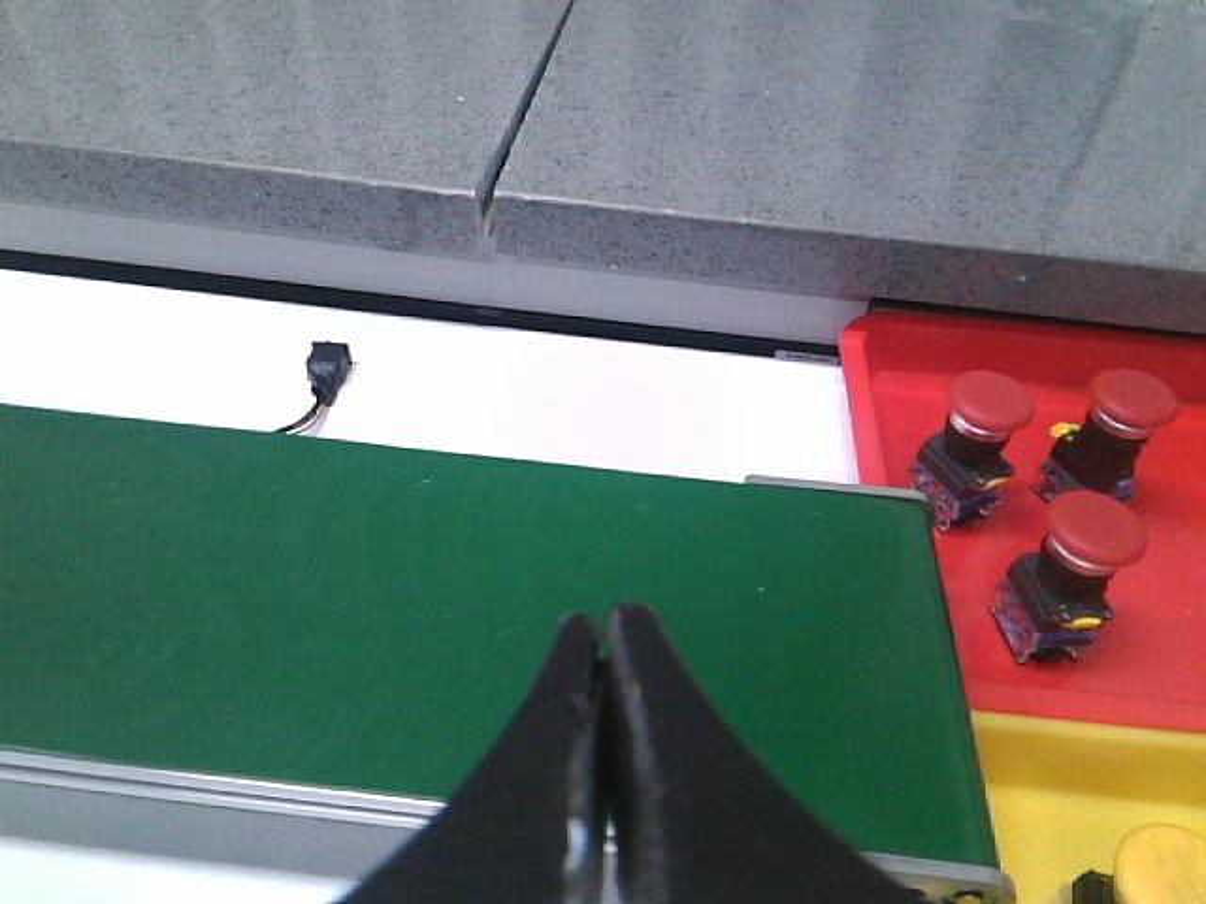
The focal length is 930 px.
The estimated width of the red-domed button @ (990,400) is 3.5 cm.
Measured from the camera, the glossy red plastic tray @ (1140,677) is 40.9 cm away.
